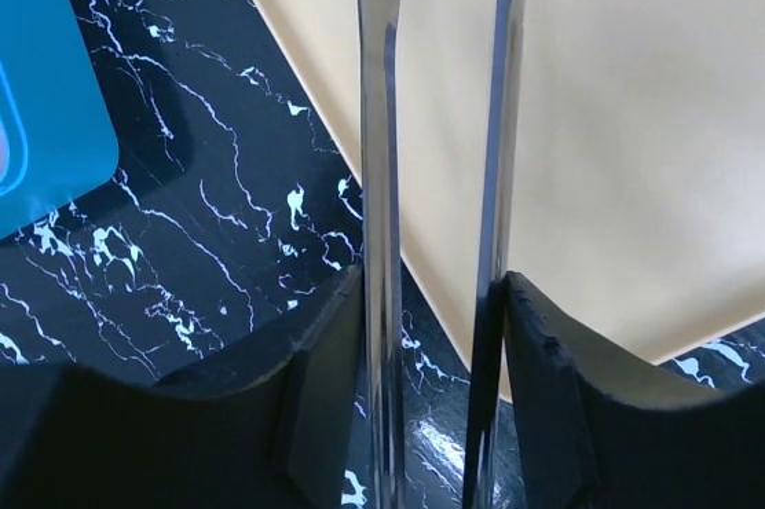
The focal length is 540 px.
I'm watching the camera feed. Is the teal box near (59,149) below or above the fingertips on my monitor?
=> above
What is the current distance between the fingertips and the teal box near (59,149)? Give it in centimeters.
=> 25.1
